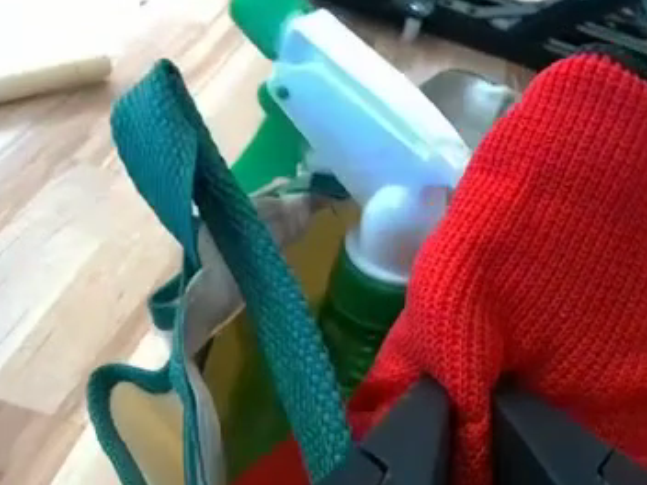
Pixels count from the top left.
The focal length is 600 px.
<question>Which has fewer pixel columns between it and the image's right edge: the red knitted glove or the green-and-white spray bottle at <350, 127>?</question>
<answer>The red knitted glove.</answer>
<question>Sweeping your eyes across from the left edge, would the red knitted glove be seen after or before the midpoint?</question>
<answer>After.</answer>
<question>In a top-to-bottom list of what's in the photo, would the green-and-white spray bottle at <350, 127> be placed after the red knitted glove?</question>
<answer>No.</answer>
